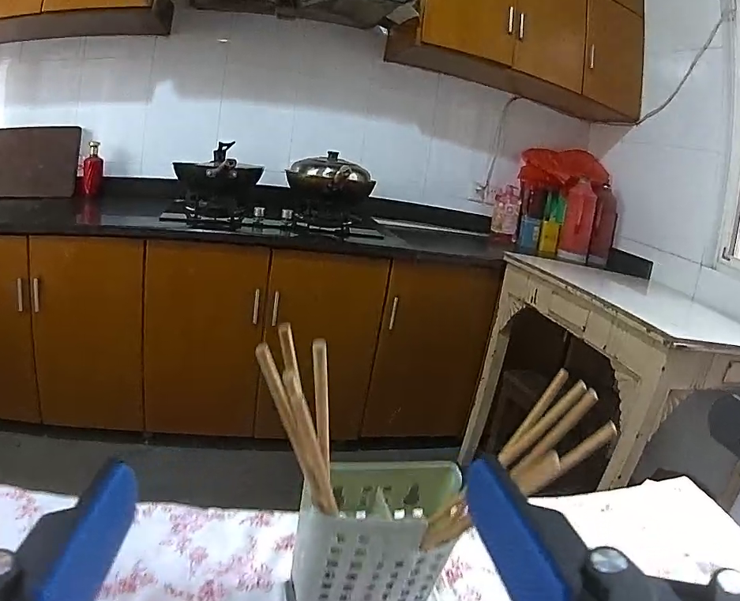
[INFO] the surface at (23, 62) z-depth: 144.1cm
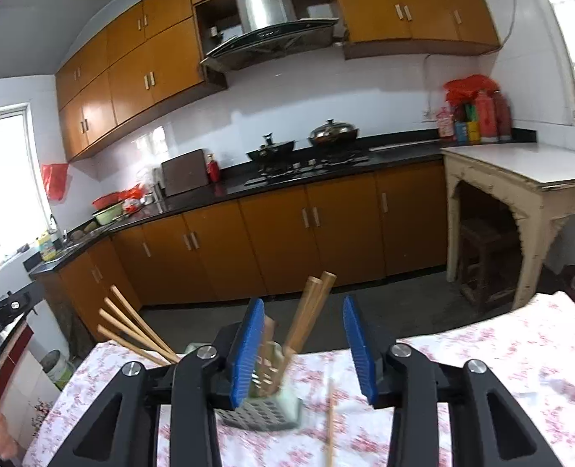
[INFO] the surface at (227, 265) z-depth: 159.7cm
